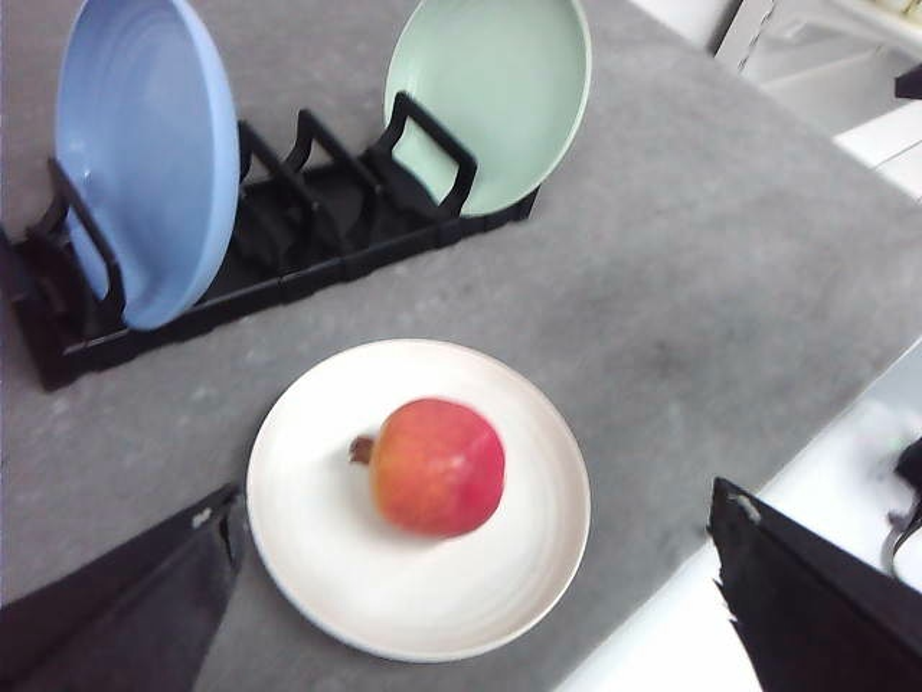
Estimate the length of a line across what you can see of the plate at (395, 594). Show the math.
Physical size ≈ 20.6 cm
Edges: (419, 340), (419, 661)
Size in pixels = 661 − 340 = 321 px
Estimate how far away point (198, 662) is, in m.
0.105
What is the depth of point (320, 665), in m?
0.338
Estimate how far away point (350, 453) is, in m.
0.410
